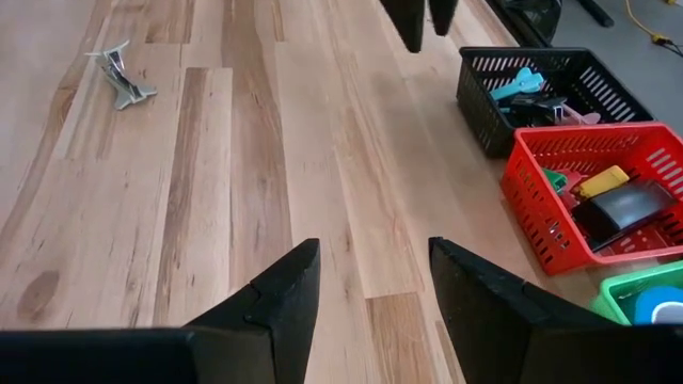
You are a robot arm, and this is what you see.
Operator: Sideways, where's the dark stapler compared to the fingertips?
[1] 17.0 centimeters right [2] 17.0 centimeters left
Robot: [1]
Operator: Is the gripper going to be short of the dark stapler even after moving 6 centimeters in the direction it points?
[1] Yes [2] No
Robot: [1]
